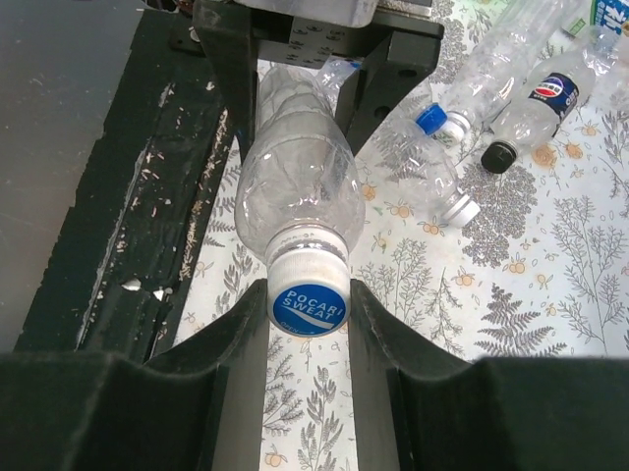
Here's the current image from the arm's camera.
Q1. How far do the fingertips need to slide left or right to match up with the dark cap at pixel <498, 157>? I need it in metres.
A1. Right 0.190 m.

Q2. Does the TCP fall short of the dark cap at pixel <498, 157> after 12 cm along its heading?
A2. Yep.

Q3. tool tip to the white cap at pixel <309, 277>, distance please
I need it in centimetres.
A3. 2.7 cm.

